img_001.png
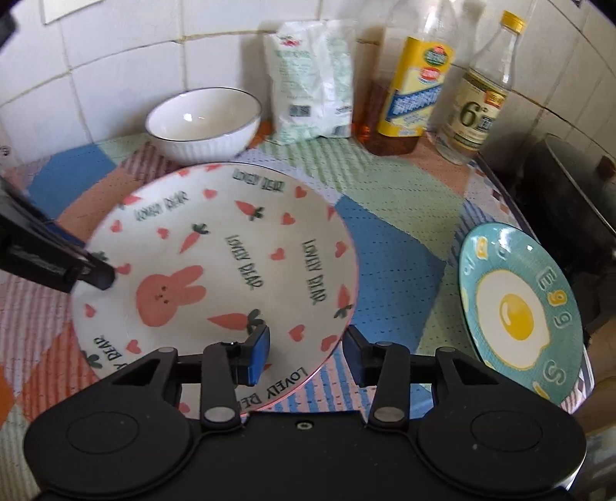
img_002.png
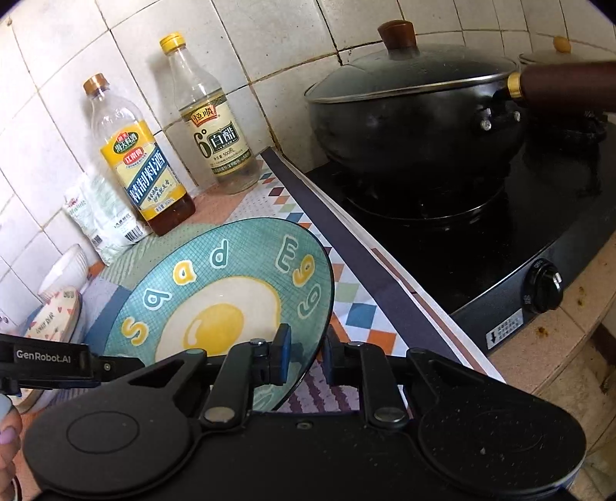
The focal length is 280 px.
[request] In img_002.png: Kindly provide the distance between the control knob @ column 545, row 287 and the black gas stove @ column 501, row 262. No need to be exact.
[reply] Roughly 5 centimeters.
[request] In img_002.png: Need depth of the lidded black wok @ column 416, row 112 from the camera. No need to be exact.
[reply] It's roughly 19 centimeters from the lens.
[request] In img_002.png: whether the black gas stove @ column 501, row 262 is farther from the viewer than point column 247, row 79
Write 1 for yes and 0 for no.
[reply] 0
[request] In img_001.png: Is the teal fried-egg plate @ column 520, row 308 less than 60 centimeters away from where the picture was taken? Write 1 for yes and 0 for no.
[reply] 1
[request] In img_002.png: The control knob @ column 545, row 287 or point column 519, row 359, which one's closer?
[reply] The control knob @ column 545, row 287 is in front.
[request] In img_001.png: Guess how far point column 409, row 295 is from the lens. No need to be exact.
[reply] Maybe 24 centimeters.
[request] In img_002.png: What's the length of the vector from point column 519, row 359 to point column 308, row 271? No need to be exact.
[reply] Close to 24 centimeters.
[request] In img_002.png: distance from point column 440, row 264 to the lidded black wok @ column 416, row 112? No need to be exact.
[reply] I'd say 13 centimeters.
